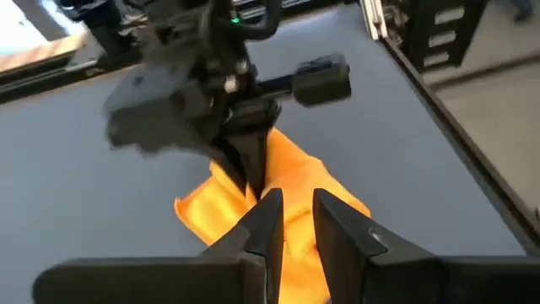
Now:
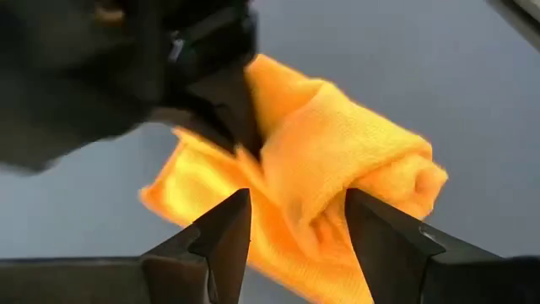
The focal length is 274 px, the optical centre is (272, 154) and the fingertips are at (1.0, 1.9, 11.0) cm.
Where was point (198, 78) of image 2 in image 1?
[234, 135]
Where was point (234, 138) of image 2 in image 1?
[246, 179]
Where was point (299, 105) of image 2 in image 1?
[296, 167]
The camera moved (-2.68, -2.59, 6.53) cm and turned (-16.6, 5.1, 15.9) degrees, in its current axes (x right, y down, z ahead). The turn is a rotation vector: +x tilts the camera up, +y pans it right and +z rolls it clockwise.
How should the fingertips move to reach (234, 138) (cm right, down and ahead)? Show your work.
Match in image 1: (246, 179)
Lens distortion: small
Corrected for the turn = (246, 179) rotated by (16.6, -5.1, -15.9) degrees = (218, 110)
Parallax in y = 110 − 138 = -28 px
Pixels from centre = 110 − 154 = -44 px
Depth = (focal length × move down − pixels from centre × move ahead) / parallax = (274 × (-2.59) − (-44) × 6.53) / (-28) = (-709.66 − (-287.32)) / (-28) = -422.34 / (-28) = 15.1 cm
Right of the camera = (x − centre x) × depth / focal length = (234 − 272) × 15.1 / 274 = -2.1 cm
Down from the camera = (y − centre y) × depth / focal length = (138 − 154) × 15.1 / 274 = -0.9 cm
Offset = (right, down, depth) − fingertips = (-2.1, -0.9, 15.1) − (1.0, 1.9, 11.0) = (-3.1, -2.8, 4.1) cm
Between the fingers? no
